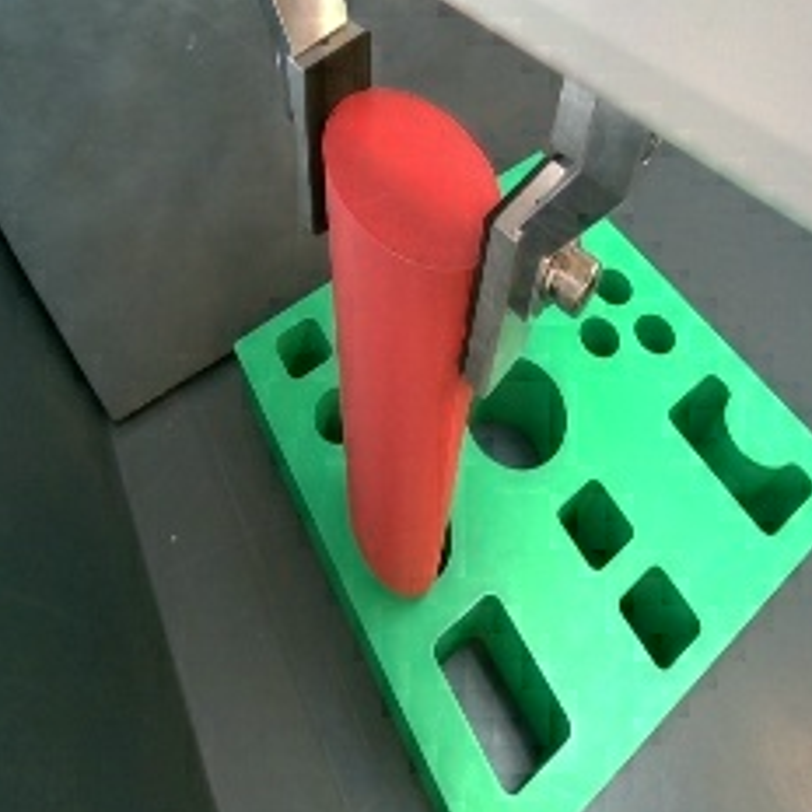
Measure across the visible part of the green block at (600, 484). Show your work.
Actual span ≈ 23.8 cm
Edge pixels: (345, 602), (781, 402)
Apparent span = √((781 - 345)² + (602 - 402)²) = 480 px
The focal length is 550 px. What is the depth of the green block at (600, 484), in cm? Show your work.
Distance = focal length × actual span / apparent span = 550 × 23.8 / 480 = 27.3 cm
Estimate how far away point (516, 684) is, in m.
0.258
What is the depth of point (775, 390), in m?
0.341
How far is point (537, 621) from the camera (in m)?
0.239
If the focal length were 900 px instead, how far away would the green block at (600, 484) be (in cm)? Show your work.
Distance = focal length × actual span / apparent span = 900 × 23.8 / 480 = 44.6 cm
